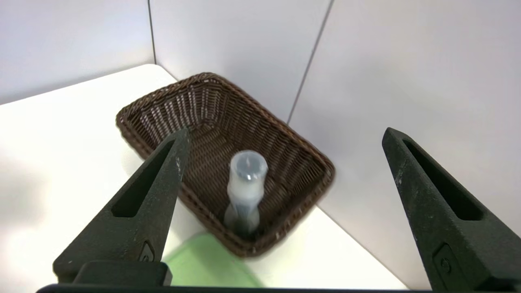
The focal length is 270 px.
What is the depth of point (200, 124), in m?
0.511
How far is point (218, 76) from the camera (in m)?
0.478
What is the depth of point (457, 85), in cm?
24.5
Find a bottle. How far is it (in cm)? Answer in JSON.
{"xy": [248, 165], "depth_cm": 28.4}
